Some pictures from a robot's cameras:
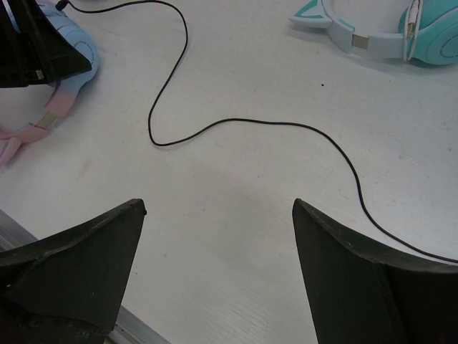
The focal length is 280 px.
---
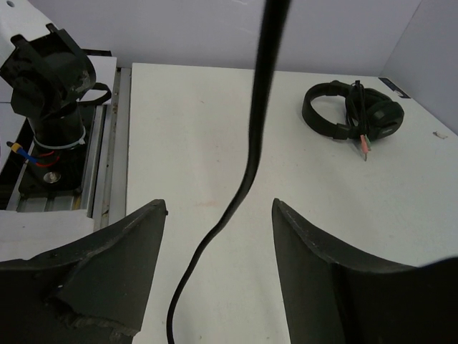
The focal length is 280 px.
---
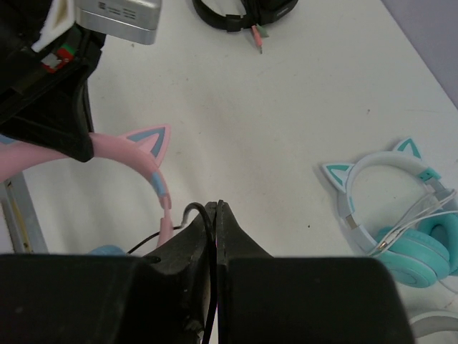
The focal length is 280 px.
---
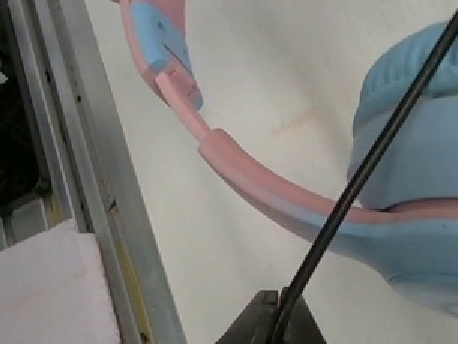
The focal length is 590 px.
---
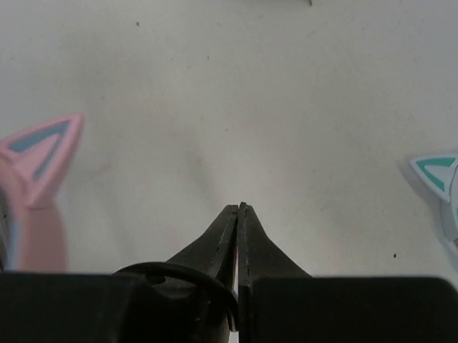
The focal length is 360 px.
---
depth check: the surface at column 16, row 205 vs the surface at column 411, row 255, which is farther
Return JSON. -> {"value": "surface at column 411, row 255"}
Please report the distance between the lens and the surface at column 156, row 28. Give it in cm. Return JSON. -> {"value_cm": 44.9}
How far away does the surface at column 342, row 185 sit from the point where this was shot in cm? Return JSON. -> {"value_cm": 35.9}
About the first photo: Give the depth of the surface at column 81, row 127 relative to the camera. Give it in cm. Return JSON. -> {"value_cm": 38.2}
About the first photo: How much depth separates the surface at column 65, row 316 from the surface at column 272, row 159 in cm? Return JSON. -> {"value_cm": 23.9}
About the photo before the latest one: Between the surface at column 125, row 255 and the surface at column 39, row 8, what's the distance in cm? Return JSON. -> {"value_cm": 21.8}
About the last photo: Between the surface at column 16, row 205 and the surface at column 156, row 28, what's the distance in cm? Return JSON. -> {"value_cm": 34.1}
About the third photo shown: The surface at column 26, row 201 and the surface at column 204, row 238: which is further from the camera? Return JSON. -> {"value": "surface at column 26, row 201"}
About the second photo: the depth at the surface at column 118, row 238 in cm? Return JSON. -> {"value_cm": 9.2}
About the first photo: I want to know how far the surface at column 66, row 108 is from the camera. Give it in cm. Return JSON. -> {"value_cm": 37.8}
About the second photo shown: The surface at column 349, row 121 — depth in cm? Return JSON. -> {"value_cm": 56.1}
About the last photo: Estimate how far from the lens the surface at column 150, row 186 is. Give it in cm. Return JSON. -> {"value_cm": 39.2}
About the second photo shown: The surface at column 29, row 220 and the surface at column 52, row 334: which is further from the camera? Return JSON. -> {"value": "surface at column 29, row 220"}
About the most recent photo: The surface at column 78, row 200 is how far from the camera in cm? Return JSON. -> {"value_cm": 40.2}
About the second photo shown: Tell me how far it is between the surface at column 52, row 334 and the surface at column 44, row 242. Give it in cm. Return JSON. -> {"value_cm": 29.2}
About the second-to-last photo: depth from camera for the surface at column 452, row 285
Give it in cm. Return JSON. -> {"value_cm": 11.8}
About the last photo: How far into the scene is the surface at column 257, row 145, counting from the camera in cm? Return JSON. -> {"value_cm": 38.5}
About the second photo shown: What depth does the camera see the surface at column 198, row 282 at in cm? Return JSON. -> {"value_cm": 30.0}
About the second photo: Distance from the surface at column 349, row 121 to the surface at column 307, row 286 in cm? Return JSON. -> {"value_cm": 54.1}
